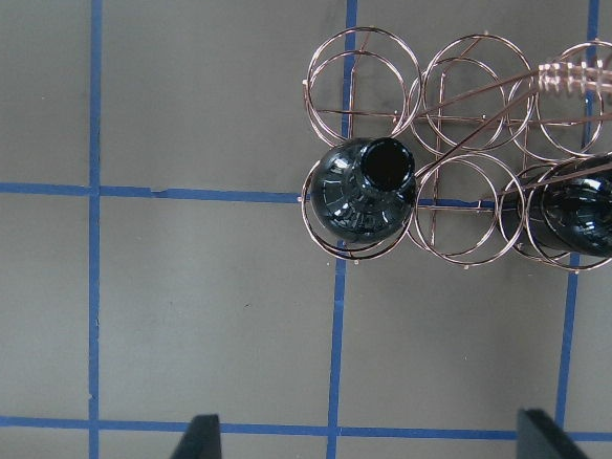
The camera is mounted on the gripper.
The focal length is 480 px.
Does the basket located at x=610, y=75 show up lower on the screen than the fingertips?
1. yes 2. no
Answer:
2.
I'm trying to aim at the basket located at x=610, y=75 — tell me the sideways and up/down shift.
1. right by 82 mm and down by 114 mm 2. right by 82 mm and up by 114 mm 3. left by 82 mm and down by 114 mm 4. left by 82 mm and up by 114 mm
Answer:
2.
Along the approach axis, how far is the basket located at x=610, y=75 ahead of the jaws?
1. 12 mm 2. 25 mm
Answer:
1.
